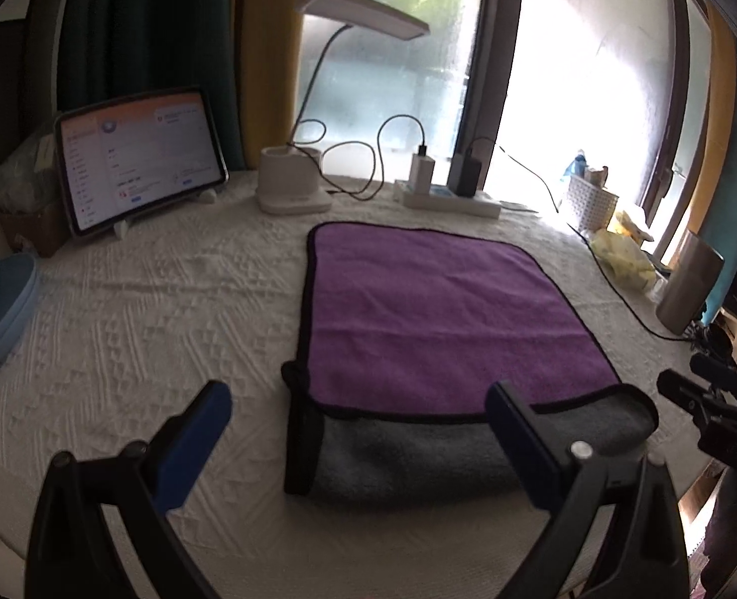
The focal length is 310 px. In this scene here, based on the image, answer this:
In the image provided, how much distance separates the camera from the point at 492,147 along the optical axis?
606 mm

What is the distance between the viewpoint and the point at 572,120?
1.930 feet

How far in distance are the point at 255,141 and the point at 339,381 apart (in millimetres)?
445

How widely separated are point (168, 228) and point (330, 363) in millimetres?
284

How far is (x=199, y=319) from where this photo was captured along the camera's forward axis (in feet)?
0.716

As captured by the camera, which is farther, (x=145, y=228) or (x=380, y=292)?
(x=145, y=228)

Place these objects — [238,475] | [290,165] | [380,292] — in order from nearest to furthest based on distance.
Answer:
1. [238,475]
2. [380,292]
3. [290,165]

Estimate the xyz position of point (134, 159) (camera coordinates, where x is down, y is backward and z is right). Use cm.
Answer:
(-18.8, -29.0, -31.0)

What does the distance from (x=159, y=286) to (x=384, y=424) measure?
229 mm

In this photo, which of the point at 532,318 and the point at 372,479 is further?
the point at 532,318

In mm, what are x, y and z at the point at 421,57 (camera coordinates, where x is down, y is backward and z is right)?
(-520, -504, 121)

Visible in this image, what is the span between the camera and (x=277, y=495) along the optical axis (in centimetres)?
13.2

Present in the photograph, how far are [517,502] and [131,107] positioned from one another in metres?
0.583

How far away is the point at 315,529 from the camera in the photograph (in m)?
0.121

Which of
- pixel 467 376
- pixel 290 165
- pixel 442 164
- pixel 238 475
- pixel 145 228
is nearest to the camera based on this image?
pixel 238 475

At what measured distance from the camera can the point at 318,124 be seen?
0.574 metres

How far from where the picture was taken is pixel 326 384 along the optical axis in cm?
19.0

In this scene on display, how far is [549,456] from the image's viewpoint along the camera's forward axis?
0.216 feet

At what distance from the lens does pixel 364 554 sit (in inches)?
4.48

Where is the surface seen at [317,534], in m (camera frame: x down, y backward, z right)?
(0.118, -0.119, -0.024)

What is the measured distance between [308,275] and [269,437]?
0.525ft

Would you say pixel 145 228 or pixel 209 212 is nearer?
pixel 145 228

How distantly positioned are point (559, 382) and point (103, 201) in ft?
1.748
